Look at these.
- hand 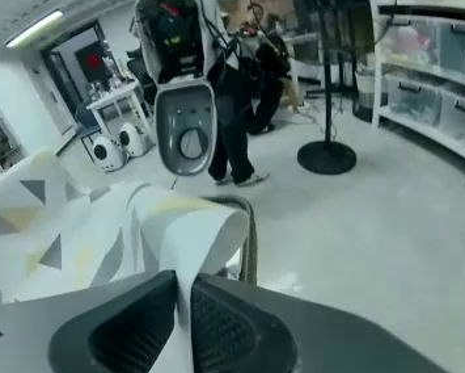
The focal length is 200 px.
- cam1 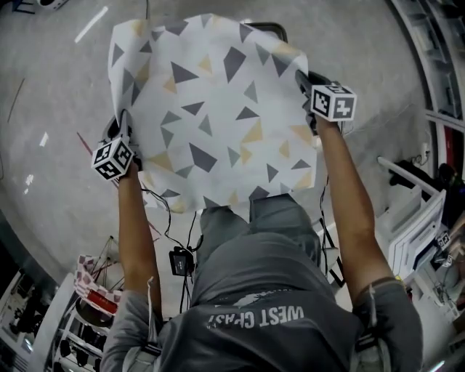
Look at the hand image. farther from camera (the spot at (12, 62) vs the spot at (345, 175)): spot at (12, 62)
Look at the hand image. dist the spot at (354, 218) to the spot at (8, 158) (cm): 432
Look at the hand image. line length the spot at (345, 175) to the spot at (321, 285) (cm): 77
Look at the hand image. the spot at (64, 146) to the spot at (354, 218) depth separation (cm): 234
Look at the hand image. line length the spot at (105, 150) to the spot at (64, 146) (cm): 297
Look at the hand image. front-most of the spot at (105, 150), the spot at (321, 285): spot at (321, 285)
